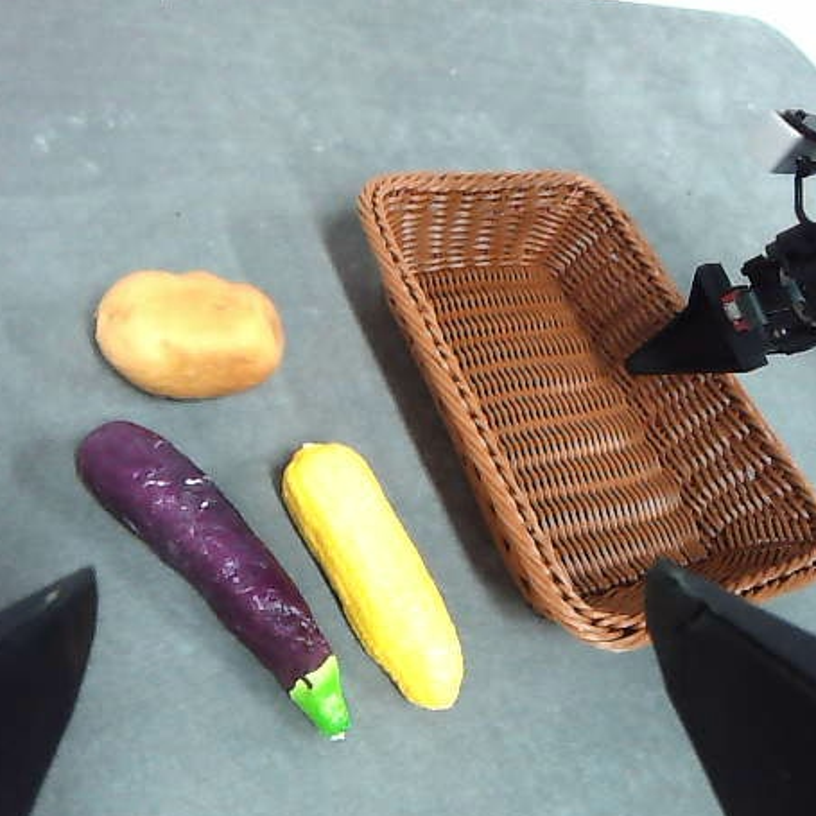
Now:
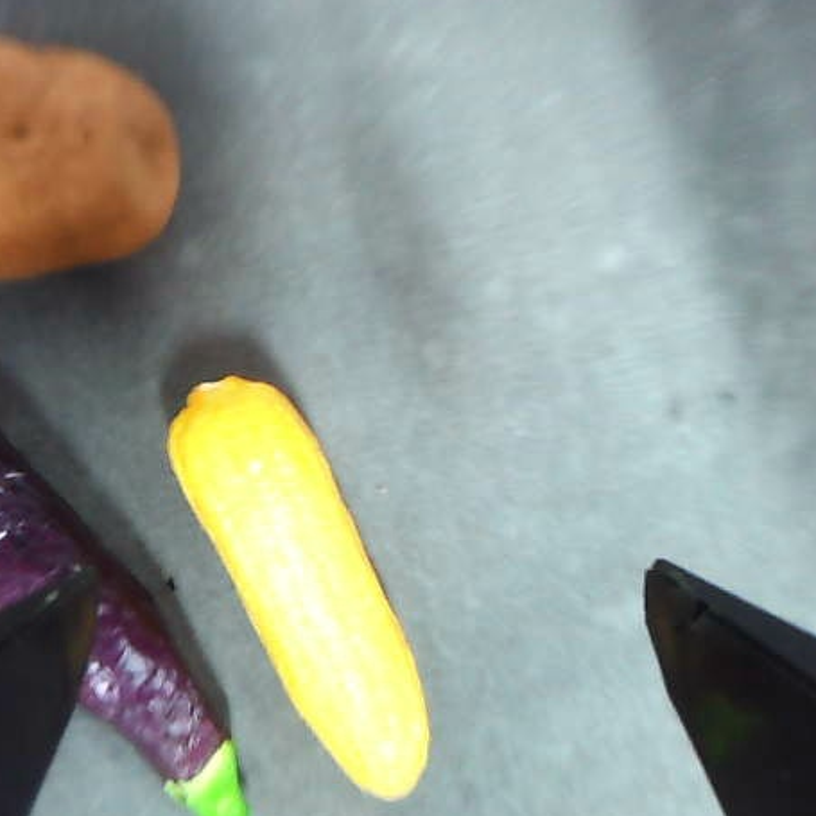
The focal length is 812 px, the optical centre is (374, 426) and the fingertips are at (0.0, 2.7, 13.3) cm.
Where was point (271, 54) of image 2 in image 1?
[319, 304]
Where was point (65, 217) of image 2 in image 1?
[239, 347]
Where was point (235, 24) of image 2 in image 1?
[298, 289]
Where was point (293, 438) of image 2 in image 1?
[362, 473]
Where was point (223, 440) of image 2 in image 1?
[320, 468]
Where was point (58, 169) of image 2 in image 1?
[237, 324]
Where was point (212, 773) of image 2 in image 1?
[325, 672]
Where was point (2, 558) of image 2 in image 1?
[205, 516]
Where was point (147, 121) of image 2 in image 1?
[272, 315]
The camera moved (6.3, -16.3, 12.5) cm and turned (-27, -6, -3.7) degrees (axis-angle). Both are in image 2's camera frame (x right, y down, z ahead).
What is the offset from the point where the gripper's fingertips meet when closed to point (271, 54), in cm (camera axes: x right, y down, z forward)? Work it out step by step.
Match in image 1: (319, 304)
Lens distortion: small
Without the rotation = (319, 304) rotated by (27, 6, 3.7) degrees = (427, -155)
Disparity in y = -155 - 54 = -209 px
Pixels from centre = -155 - 426 = -581 px
Depth = (focal length * move down - pixels from centre * move ahead) / disparity = (812 * (-16.3) - (-581) * 12.5) / (-209) = (-13235.6 - (-7262.5)) / (-209) = -5973.1 / (-209) = 28.6 cm
Right of the camera = (x - centre x) * depth / focal length = (271 - 374) * 28.6 / 812 = -3.6 cm
Down from the camera = (y - centre y) * depth / focal length = (54 - 426) * 28.6 / 812 = -13.1 cm
Offset = (right, down, depth) - fingertips = (-3.6, -13.1, 28.6) - (0.0, 2.7, 13.3) = (-3.6, -15.8, 15.3) cm
Is that point where the fingertips would close? no
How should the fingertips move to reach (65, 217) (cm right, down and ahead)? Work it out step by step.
Match in image 1: (239, 347)
Lens distortion: small
Without the rotation = (239, 347) rotated by (27, 6, 3.7) degrees = (331, -96)
Disparity in y = -96 - 217 = -313 px
Pixels from centre = -96 - 426 = -522 px
Depth = (focal length * move down - pixels from centre * move ahead) / disparity = (812 * (-16.3) - (-522) * 12.5) / (-313) = (-13235.6 - (-6525)) / (-313) = -6710.6 / (-313) = 21.4 cm
Right of the camera = (x - centre x) * depth / focal length = (65 - 374) * 21.4 / 812 = -8.1 cm
Down from the camera = (y - centre y) * depth / focal length = (217 - 426) * 21.4 / 812 = -5.5 cm
Offset = (right, down, depth) - fingertips = (-8.1, -5.5, 21.4) - (0.0, 2.7, 13.3) = (-8.1, -8.2, 8.1) cm
Is that point where the fingertips would close? no
